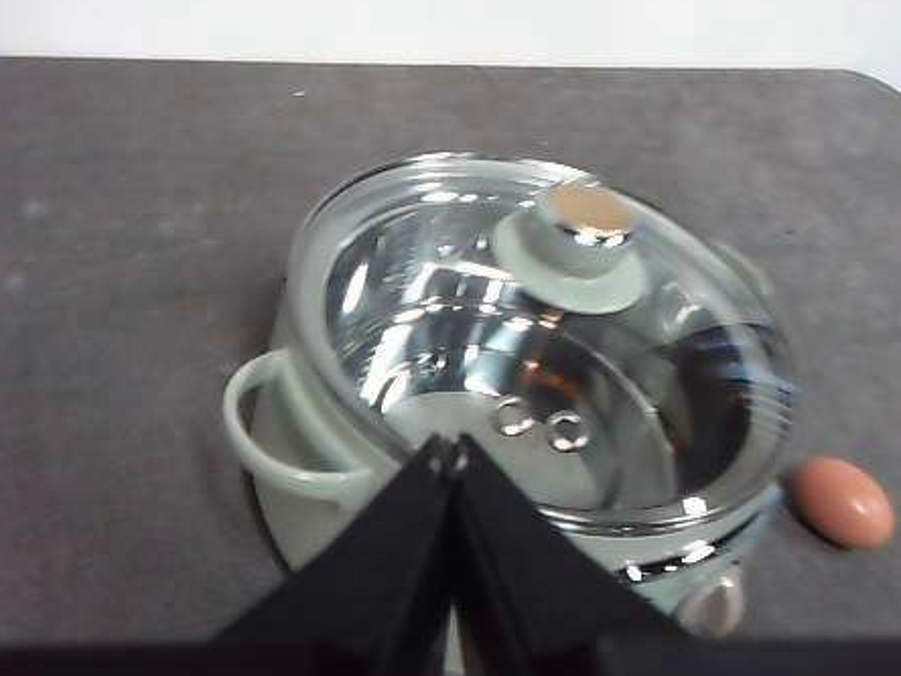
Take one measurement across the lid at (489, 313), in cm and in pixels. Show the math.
True span ≈ 23.6 cm
Edges: (298, 234), (783, 436)
Span in pixels = √((783 − 298)² + (436 − 234)²) = 525 px
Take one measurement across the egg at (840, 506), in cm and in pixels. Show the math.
True span ≈ 4.3 cm
Edges: (821, 532), (865, 474)
Span in pixels = √((865 − 821)² + (532 − 474)²) = 73 px
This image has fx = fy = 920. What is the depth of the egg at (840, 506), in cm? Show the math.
Distance from the camera = focal length × true span / span in pixels = 920 × 4.3 / 73 = 54.2 cm
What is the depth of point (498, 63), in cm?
93.6
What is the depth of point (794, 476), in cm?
55.1
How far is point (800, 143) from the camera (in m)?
0.947
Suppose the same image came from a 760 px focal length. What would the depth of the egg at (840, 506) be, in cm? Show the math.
Distance from the camera = focal length × true span / span in pixels = 760 × 4.3 / 73 = 44.8 cm
